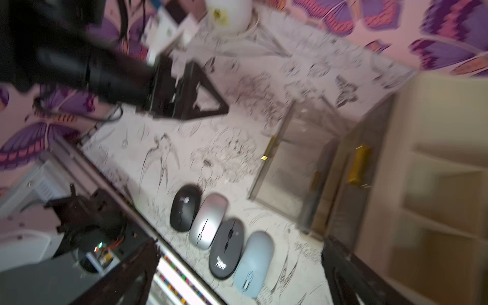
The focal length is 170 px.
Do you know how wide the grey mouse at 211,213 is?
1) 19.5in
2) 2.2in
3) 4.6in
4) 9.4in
2
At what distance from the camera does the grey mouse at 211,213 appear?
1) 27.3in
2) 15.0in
2
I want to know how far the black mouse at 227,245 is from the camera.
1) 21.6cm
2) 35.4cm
2
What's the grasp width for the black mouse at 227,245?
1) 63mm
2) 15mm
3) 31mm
1
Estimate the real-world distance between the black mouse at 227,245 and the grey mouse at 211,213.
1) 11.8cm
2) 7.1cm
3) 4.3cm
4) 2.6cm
2
